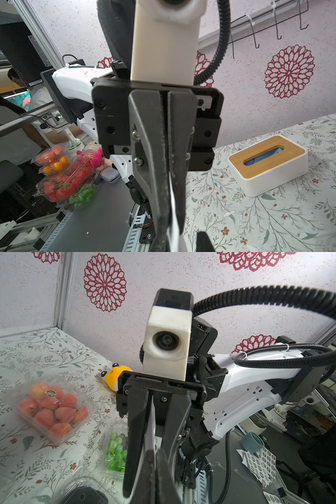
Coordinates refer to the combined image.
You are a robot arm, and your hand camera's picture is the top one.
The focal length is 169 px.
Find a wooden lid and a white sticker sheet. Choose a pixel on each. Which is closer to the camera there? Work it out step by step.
Wooden lid: pixel (268, 160), depth ≈ 44.8 cm
White sticker sheet: pixel (178, 249), depth ≈ 7.8 cm
Comparison: 7.8 < 44.8
Closer: white sticker sheet
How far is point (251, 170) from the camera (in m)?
0.44
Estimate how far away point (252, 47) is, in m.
0.59
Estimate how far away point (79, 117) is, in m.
0.40
